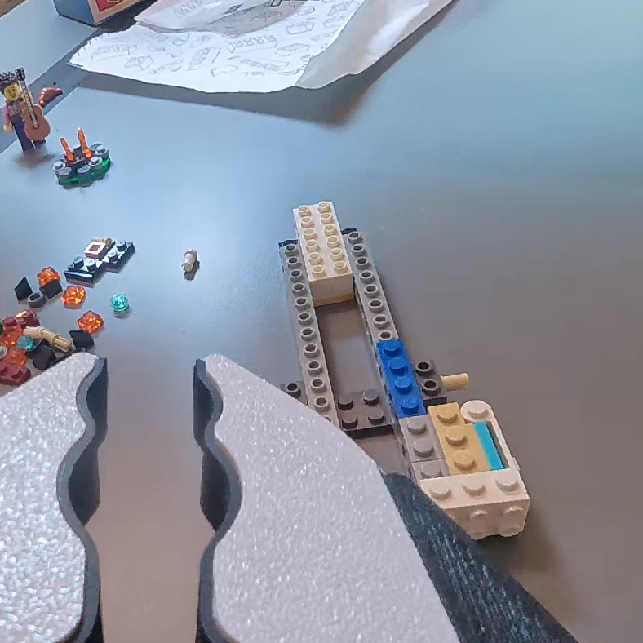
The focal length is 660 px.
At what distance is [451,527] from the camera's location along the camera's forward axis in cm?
9.1

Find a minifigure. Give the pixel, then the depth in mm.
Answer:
[23, 117], 376 mm

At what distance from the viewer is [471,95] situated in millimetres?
368

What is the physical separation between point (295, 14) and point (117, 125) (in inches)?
5.88

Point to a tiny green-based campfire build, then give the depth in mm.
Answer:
(82, 163), 360 mm

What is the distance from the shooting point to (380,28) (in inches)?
16.33

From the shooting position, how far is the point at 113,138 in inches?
15.34

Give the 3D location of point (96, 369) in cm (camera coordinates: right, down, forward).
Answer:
(-4.1, 0.9, 11.3)

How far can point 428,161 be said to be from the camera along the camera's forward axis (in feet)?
1.083

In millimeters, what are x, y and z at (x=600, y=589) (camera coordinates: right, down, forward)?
(66, 68, 179)

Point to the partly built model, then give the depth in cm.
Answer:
(388, 370), 21.8 cm

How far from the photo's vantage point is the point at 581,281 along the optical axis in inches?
10.34

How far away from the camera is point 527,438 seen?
0.702 ft

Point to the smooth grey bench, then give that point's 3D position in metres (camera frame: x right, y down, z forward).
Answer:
(641,642), at (0.071, 0.076, 0.169)

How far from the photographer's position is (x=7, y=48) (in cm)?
53.3

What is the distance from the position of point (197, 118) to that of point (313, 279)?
7.23 inches
